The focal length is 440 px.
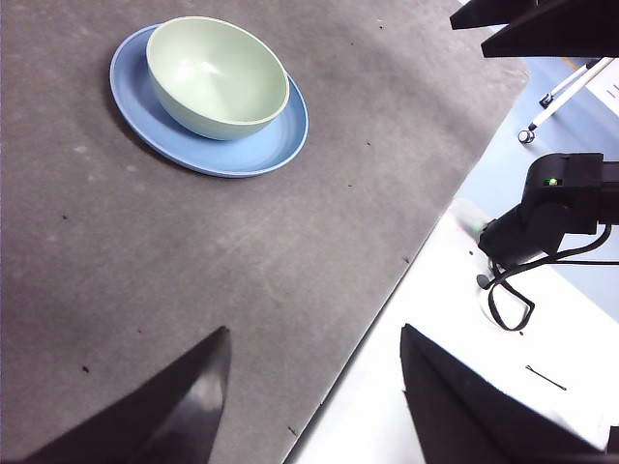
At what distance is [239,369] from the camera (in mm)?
353

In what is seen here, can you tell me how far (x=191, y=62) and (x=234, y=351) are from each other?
0.306m

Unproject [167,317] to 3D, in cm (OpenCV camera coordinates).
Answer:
(-11.8, 6.7, 34.8)

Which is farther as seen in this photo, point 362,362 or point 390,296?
point 390,296

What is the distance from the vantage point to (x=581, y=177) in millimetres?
424

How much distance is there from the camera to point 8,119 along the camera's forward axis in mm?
370

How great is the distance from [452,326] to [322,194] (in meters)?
0.197

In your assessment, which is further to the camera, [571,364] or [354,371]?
[571,364]

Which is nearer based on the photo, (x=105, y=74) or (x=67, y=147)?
(x=67, y=147)

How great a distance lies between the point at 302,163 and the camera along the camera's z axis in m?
0.492

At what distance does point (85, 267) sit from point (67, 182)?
7.9 centimetres

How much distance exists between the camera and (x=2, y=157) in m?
0.353

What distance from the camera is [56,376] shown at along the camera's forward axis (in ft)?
0.979

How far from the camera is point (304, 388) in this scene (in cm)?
36.8

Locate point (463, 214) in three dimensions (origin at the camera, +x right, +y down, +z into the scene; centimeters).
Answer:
(18.9, -2.4, 56.7)

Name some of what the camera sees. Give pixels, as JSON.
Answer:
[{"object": "cable", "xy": [553, 258]}]

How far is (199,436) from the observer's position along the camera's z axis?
0.321 ft

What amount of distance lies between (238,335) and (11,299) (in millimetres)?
164
